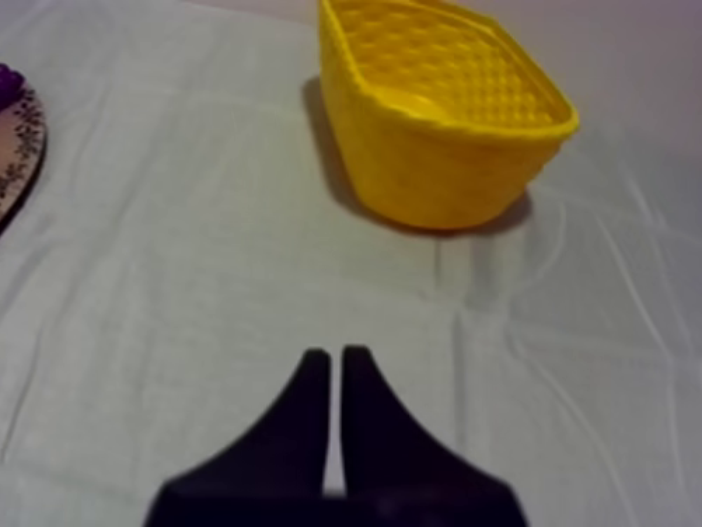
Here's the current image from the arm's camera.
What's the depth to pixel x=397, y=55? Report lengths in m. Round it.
Maybe 0.50 meters.
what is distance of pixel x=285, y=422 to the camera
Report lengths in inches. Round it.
About 3 inches.
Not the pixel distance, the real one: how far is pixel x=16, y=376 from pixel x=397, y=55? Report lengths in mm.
approx 424 millimeters
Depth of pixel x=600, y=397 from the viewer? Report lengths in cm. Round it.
Close to 34 centimeters.
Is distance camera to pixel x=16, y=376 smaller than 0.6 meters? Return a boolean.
True
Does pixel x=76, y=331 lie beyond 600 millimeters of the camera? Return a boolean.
False
